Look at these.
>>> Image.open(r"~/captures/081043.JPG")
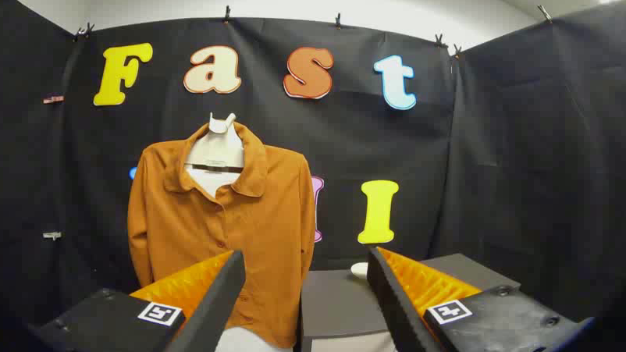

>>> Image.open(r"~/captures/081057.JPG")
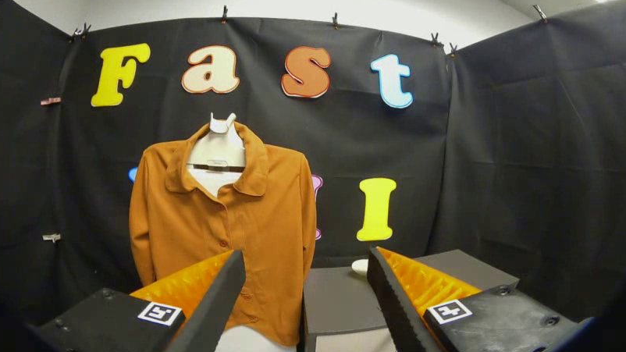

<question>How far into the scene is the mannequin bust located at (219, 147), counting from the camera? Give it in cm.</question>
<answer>About 53.5cm</answer>
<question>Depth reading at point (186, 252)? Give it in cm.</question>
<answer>About 50.4cm</answer>
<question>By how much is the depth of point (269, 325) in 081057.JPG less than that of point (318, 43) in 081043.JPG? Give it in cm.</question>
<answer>42.5cm</answer>
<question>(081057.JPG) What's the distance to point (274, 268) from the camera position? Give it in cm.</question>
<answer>About 53.5cm</answer>
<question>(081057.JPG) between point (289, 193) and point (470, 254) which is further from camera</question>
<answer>Point (470, 254)</answer>
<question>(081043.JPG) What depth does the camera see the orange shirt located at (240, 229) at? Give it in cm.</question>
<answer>About 52.4cm</answer>
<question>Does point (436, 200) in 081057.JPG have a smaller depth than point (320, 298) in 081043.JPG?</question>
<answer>No</answer>
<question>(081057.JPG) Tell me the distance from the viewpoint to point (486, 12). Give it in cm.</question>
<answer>About 120.2cm</answer>
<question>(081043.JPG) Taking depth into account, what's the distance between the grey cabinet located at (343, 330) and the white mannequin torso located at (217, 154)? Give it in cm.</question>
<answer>About 49.0cm</answer>
